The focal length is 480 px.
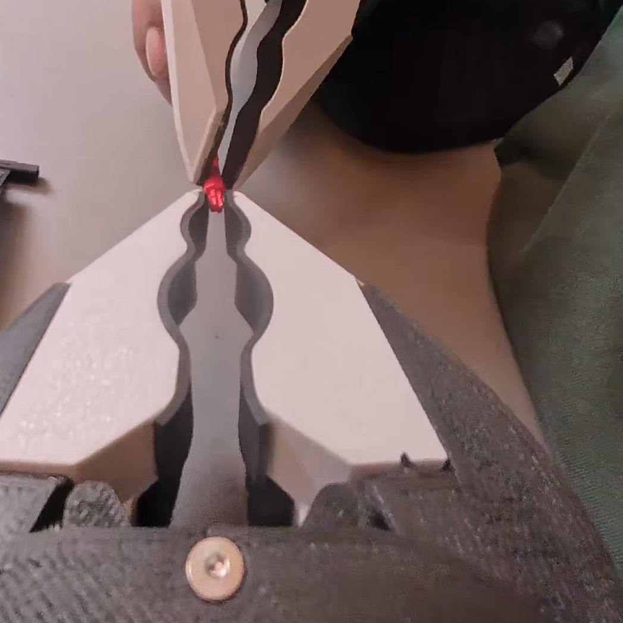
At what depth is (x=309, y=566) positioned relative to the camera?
0.056m

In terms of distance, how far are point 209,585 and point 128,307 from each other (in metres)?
0.048

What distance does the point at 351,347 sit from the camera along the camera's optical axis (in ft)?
0.284

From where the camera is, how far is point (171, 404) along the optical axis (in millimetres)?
72

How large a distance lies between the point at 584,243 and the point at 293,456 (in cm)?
18.0

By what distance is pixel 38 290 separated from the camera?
0.523 ft

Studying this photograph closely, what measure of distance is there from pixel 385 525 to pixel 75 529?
0.122ft

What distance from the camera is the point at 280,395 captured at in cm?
7.7

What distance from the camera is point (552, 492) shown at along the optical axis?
0.238 ft

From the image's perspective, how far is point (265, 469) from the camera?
0.263 feet

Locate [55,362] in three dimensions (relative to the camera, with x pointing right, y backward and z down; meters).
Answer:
(-0.042, -0.074, 0.008)

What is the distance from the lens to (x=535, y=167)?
0.275 meters

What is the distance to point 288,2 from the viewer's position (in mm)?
143

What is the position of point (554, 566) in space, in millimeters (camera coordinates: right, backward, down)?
(26, -65, 28)

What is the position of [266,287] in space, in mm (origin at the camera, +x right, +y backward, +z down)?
(-10, -96, -5)
